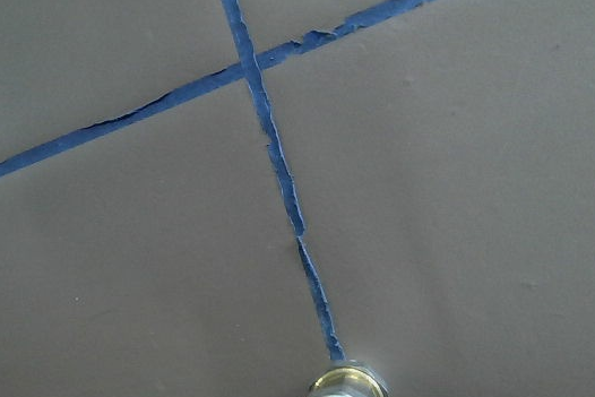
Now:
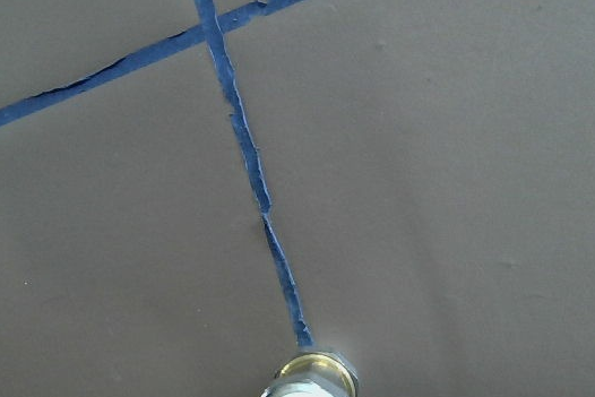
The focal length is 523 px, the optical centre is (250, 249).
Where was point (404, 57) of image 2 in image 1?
[430, 92]
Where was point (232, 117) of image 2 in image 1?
[269, 147]
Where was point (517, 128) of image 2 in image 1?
[537, 158]
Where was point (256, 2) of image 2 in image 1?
[291, 42]
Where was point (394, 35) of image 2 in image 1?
[420, 72]
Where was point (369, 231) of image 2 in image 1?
[397, 253]
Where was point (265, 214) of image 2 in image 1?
[299, 236]
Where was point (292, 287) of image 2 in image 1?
[325, 305]
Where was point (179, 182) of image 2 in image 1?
[219, 207]
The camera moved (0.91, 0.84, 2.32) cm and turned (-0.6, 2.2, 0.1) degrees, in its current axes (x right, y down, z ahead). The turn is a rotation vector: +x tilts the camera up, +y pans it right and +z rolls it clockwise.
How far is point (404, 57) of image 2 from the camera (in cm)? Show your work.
Match in image 1: (430, 92)
Lens distortion: small
Without the rotation = (430, 92) rotated by (0.6, -2.2, -0.1) degrees = (408, 88)
Shift in y = 88 - 57 = 31 px
Pixels from centre = 88 - 249 = -161 px
Depth = (focal length * move down - pixels from centre * move ahead) / shift = (523 * 0.84 - (-161) * 2.32) / 31 = (439.32 - (-373.52)) / 31 = 812.84 / 31 = 26.2 cm
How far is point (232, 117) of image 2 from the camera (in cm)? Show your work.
Match in image 1: (269, 147)
Lens distortion: small
Without the rotation = (269, 147) rotated by (0.6, -2.2, -0.1) degrees = (249, 141)
Shift in y = 141 - 117 = 24 px
Pixels from centre = 141 - 249 = -108 px
Depth = (focal length * move down - pixels from centre * move ahead) / shift = (523 * 0.84 - (-108) * 2.32) / 24 = (439.32 - (-250.56)) / 24 = 689.88 / 24 = 28.7 cm
